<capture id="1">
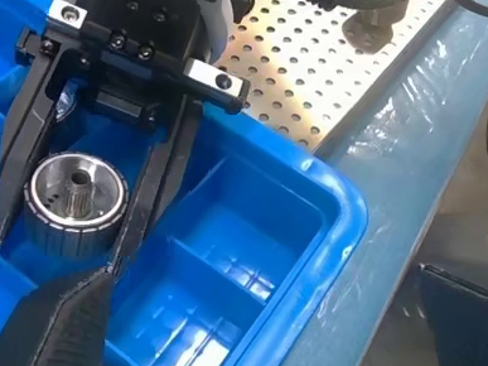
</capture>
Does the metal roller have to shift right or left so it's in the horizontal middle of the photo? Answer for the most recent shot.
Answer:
Right.
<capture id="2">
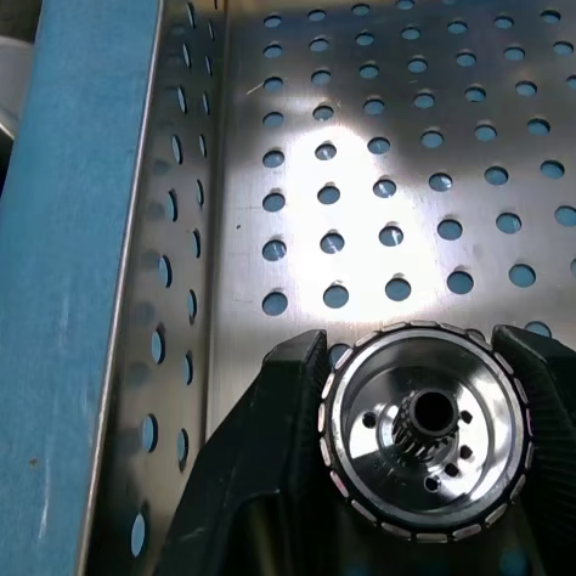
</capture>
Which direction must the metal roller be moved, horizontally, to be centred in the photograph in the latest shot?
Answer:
Left.
